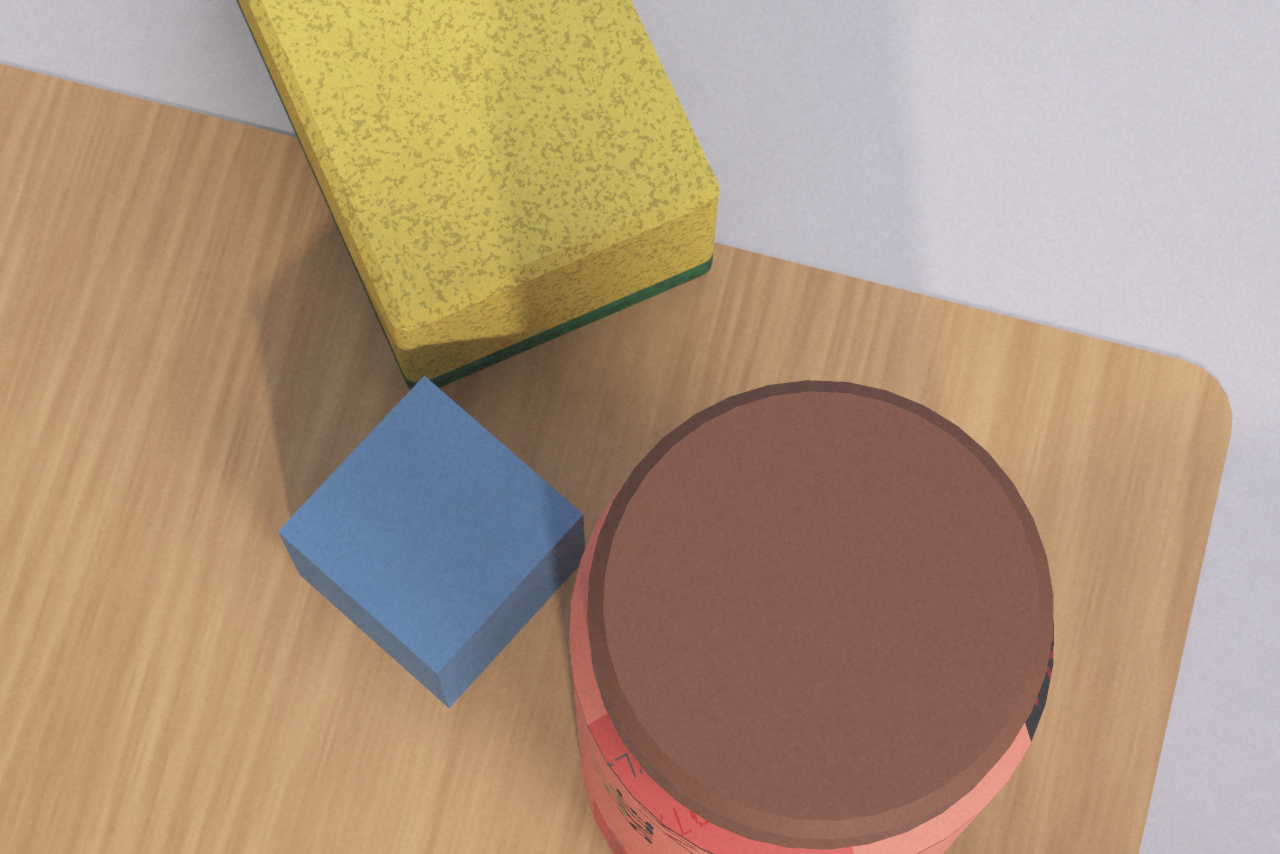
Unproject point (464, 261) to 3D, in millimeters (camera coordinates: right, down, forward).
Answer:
(-27, -26, 475)

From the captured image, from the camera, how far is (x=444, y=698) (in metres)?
0.490

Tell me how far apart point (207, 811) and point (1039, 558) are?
17.1cm

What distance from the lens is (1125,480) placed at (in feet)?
1.670

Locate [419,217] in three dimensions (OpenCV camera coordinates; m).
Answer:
(-0.034, -0.032, 0.477)

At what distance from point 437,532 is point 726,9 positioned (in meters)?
0.115

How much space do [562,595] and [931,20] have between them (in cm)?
11.9

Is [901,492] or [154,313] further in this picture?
[154,313]

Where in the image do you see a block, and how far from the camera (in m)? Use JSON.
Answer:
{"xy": [436, 541], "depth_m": 0.472}

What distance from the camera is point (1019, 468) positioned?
20.05 inches

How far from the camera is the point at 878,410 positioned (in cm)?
38.5

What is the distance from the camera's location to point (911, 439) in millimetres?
384

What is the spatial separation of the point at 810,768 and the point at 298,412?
164mm

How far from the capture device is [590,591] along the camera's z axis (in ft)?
1.249

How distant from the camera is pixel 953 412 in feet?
1.679

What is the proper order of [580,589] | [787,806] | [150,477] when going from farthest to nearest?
[150,477]
[580,589]
[787,806]

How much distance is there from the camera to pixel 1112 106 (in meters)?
0.526
